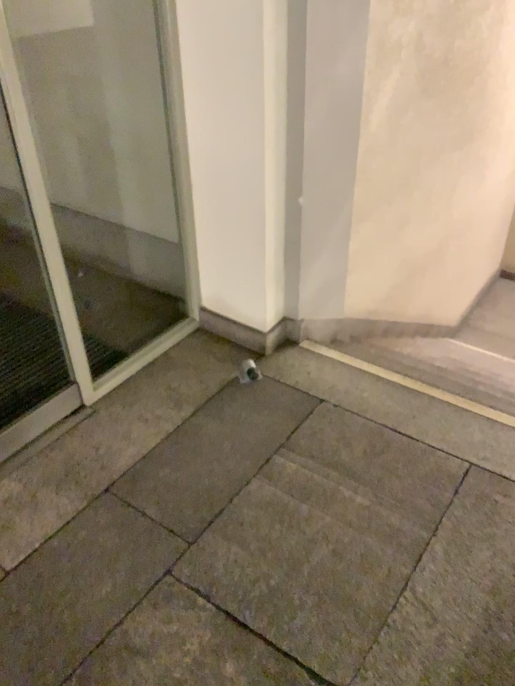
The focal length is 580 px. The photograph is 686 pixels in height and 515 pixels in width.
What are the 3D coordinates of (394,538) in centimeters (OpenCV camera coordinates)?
(40, 59, 166)

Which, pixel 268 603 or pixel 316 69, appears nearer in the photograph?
pixel 268 603

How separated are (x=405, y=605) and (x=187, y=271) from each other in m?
1.51

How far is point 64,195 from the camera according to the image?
117 inches

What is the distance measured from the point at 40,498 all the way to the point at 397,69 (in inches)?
92.9

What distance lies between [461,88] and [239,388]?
2.53 m

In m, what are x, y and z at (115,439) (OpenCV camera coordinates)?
(-0.49, 0.36, 2.02)

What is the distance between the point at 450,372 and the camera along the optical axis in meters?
2.62

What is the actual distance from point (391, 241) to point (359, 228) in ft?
1.71

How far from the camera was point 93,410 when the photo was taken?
7.02 ft

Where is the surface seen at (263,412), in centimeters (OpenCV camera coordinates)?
(2, 29, 213)

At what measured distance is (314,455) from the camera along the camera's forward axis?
1.94 m

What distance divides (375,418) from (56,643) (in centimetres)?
123

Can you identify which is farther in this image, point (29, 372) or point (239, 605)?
point (29, 372)

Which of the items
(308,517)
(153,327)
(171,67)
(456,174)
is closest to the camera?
(308,517)

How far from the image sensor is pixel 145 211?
8.71 feet

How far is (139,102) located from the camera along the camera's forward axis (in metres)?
2.35

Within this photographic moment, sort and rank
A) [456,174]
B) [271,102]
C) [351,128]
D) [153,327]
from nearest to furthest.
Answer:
[271,102] < [351,128] < [153,327] < [456,174]

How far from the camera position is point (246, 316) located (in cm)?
239

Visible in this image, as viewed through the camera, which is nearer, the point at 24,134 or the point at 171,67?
the point at 24,134

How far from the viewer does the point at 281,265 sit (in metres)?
2.28

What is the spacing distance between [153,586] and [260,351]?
1112 mm

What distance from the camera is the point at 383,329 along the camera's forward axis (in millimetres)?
3482
